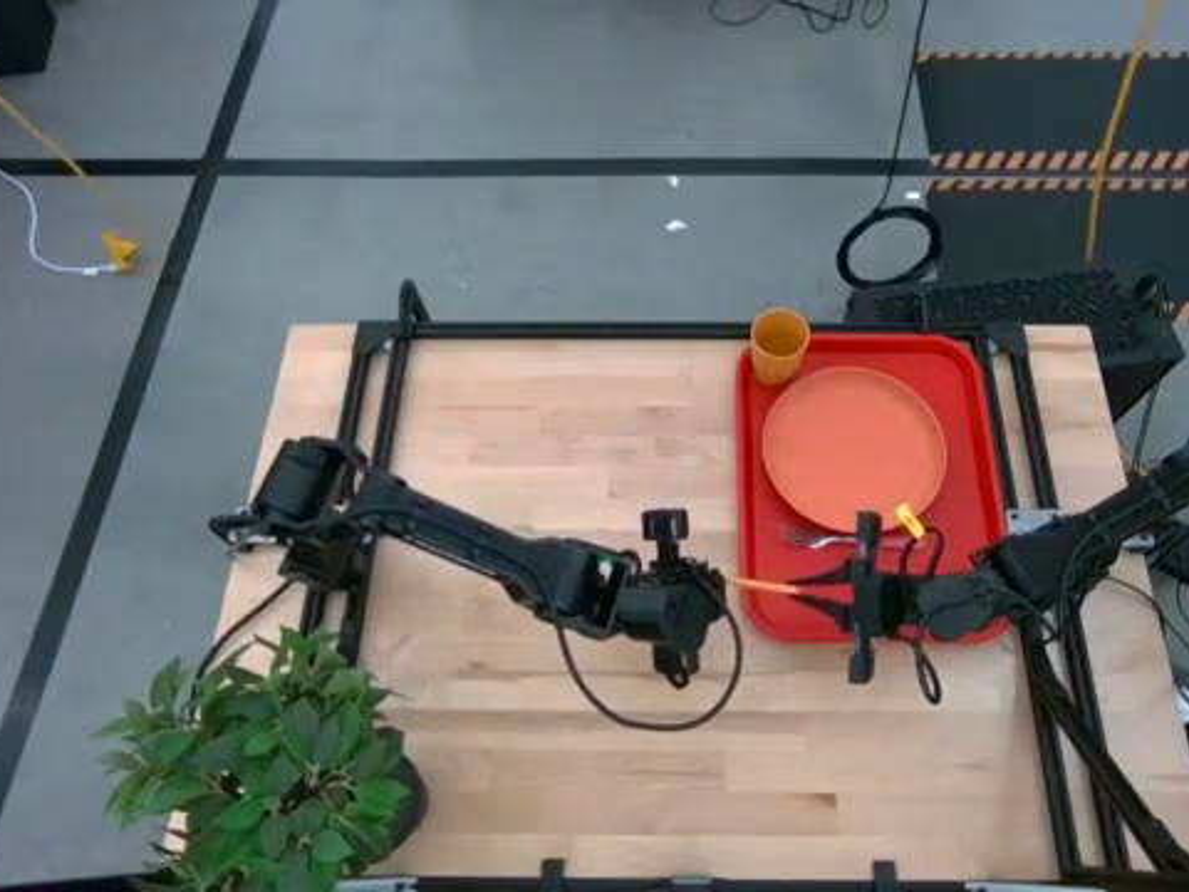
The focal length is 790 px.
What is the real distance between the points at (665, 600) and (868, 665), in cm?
24.4
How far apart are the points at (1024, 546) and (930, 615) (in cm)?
11.5
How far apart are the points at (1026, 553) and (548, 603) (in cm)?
46.8
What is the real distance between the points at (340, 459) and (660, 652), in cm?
39.0
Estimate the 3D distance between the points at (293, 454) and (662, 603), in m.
0.349
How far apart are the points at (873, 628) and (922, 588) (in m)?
0.081
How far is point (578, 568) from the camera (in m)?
0.734
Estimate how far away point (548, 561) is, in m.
0.724
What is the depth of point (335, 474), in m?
0.702
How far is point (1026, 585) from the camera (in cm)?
77.8
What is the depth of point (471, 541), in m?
0.696
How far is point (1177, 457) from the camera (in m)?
0.699
